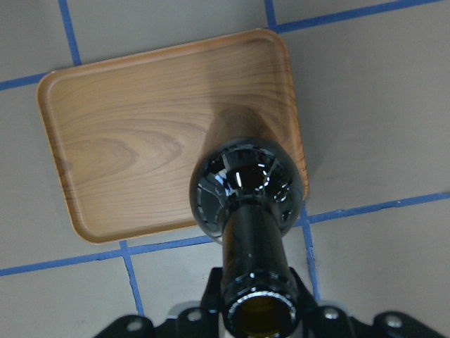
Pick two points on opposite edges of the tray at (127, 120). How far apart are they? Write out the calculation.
Real span ≈ 22.4 cm
Edge pixels: (156, 50), (193, 225)
Apparent span = sqrt((193 - 156)^2 + (225 - 50)^2) = 179 px
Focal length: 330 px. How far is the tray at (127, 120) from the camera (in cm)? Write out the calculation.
Depth = focal length * real span / apparent span = 330 * 22.4 / 179 = 41.3 cm
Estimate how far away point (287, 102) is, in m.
0.402
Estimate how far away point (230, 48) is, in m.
0.394
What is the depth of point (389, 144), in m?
0.413
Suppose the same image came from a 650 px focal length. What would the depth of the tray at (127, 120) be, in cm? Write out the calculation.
Depth = focal length * real span / apparent span = 650 * 22.4 / 179 = 81.3 cm
